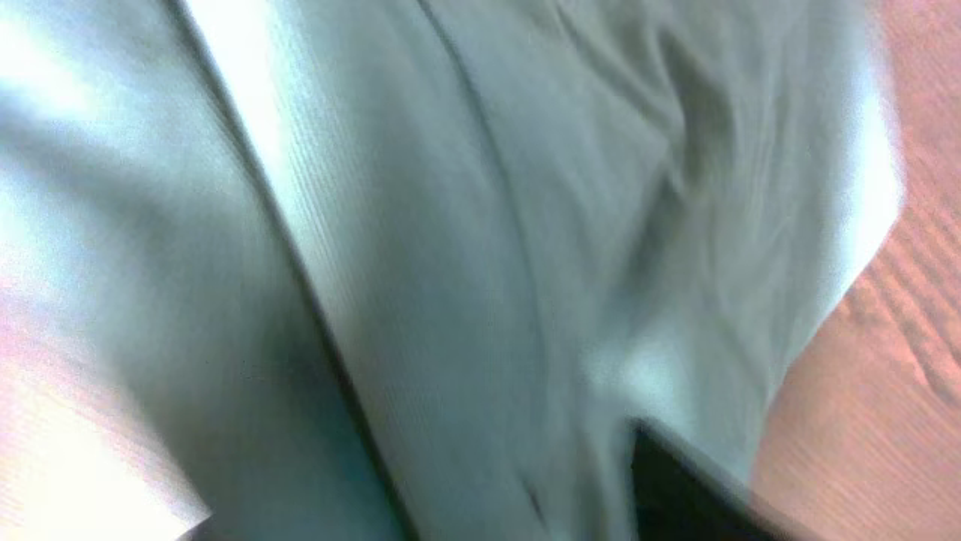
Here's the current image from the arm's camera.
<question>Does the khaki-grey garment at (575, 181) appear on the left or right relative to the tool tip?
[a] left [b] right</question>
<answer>[b]</answer>
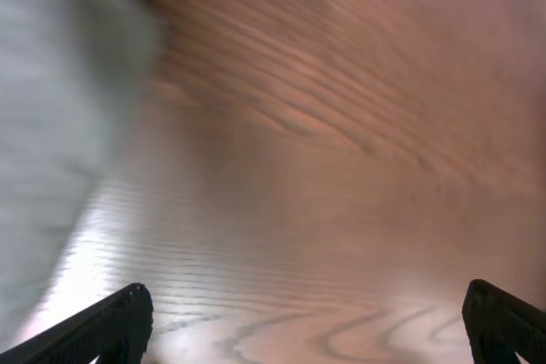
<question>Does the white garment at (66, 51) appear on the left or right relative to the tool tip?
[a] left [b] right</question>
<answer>[a]</answer>
